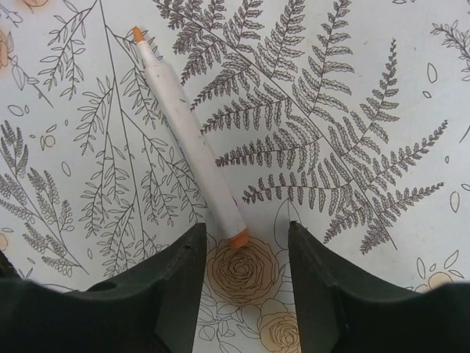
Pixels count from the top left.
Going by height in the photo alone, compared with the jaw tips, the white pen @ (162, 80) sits higher.
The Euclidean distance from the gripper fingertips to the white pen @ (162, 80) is 8.3 cm.
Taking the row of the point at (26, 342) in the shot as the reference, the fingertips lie above it.
